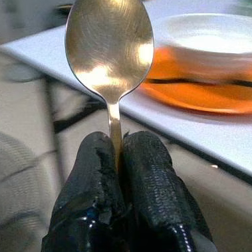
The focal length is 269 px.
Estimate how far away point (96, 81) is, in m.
0.120
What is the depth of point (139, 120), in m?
0.311
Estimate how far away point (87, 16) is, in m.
0.122
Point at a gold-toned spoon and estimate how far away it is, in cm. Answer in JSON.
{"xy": [109, 35], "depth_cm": 12.3}
